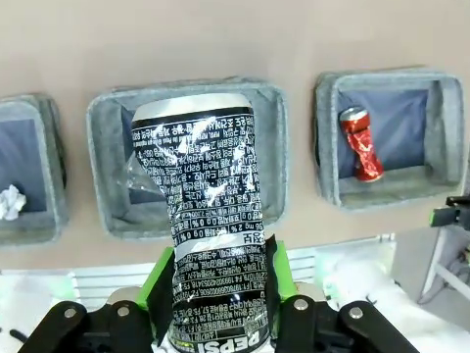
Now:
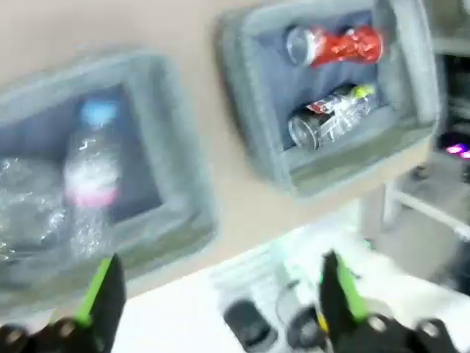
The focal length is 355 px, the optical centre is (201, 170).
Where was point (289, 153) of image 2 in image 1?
[344, 181]
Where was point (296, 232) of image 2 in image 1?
[339, 256]
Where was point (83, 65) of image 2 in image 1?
[233, 84]
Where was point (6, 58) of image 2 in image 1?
[176, 65]
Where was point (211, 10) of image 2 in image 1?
[314, 68]
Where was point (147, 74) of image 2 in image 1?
[265, 100]
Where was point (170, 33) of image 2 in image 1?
[285, 78]
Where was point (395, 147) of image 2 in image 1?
[423, 194]
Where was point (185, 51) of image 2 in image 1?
[291, 92]
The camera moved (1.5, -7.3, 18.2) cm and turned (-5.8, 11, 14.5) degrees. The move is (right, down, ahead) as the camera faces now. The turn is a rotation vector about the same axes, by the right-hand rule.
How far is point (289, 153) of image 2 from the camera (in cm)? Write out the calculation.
Match in image 1: (344, 181)
Lens distortion: too large to triangulate
Depth by eye ≈ 46.1 cm
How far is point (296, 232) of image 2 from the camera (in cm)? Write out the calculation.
Match in image 1: (339, 256)
Lens distortion: too large to triangulate
Depth by eye ≈ 70.7 cm
